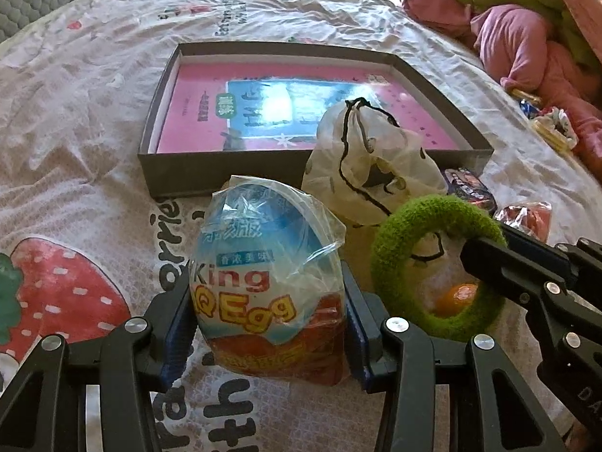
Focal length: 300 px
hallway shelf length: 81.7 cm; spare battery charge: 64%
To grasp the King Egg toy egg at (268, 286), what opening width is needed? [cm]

Approximately 4.6 centimetres.

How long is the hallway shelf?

The hallway shelf is 81.7 cm long.

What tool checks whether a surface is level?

A spirit level

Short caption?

Gripper holding a wrapped package above a bed

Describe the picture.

Black gripper jaws hold a plastic-wrapped package over a printed bedsheet, with a fuzzy green ring, a drawstring pouch and a shallow grey-rimmed box nearby.

